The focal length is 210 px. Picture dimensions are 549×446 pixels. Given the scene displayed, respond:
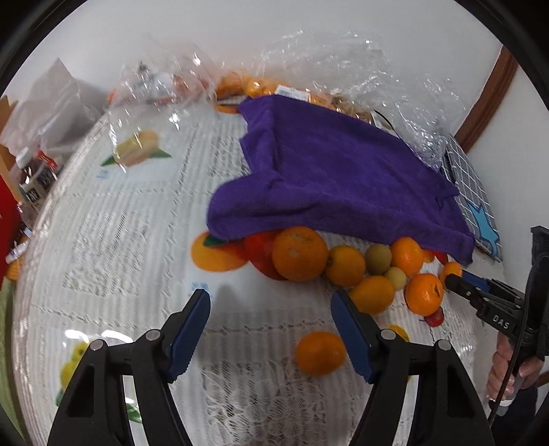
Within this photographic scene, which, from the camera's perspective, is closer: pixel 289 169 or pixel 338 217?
pixel 338 217

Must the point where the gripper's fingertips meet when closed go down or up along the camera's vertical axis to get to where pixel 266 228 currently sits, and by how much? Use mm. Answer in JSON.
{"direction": "up", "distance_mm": 43}

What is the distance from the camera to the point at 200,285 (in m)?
0.139

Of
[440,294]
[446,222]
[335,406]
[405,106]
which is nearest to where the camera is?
[335,406]

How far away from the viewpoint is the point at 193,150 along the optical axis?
21.0cm

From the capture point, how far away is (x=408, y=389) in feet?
0.403

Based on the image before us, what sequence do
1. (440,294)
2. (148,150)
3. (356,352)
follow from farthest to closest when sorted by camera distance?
(148,150), (440,294), (356,352)

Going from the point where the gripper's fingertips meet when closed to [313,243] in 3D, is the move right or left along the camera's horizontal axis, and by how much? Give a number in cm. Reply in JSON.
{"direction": "right", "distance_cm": 2.9}

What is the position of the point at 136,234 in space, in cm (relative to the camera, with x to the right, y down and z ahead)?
(-10.9, -0.3, 14.6)

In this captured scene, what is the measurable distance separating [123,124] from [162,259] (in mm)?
170

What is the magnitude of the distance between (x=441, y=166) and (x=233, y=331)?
1.655ft

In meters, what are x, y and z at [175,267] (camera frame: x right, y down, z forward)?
(-0.069, 0.021, 0.141)

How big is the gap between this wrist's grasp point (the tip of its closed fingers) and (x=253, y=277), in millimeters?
25

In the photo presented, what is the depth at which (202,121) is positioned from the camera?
24.4 cm

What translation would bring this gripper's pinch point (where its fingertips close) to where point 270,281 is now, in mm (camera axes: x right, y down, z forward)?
(0, -3, 23)

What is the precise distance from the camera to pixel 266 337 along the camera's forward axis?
0.132 metres

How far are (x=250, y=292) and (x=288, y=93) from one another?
1.066ft

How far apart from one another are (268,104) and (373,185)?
0.567ft

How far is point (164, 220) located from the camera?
0.518ft

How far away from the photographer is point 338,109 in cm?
32.7

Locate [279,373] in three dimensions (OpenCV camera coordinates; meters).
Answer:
(0.005, 0.090, 0.120)

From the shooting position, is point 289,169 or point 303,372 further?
point 289,169

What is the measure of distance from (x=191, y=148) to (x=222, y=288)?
16.2cm

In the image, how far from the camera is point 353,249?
0.508 ft

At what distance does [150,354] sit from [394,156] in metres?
0.413

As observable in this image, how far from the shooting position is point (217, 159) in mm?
210

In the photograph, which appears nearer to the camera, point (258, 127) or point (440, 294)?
point (440, 294)
